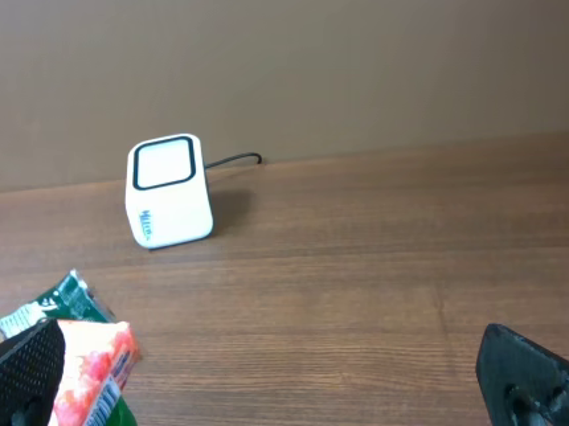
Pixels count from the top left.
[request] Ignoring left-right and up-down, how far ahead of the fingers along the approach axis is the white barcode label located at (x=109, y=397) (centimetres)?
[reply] 6.3 cm.
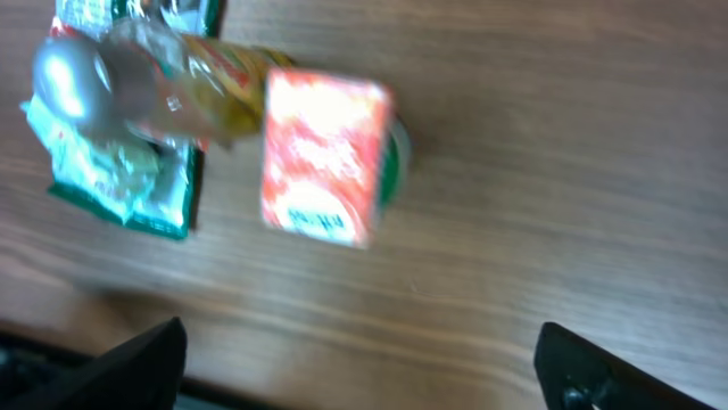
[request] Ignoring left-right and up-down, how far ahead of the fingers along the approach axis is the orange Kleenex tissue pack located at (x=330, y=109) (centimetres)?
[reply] 8.7 cm.
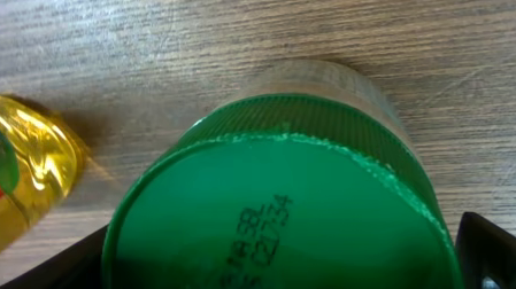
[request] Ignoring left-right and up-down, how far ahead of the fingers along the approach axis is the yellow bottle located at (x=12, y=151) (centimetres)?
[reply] 4.1 cm.
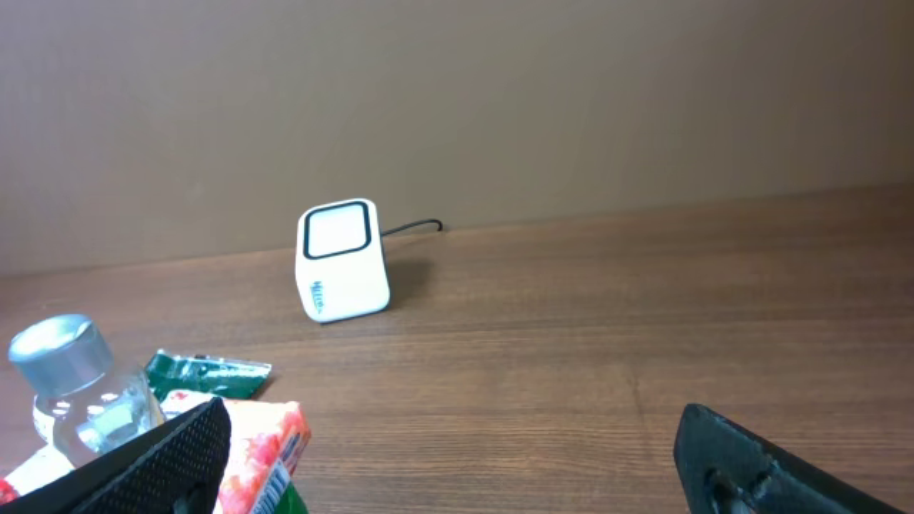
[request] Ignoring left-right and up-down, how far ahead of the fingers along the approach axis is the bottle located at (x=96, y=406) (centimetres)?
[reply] 8.8 cm.
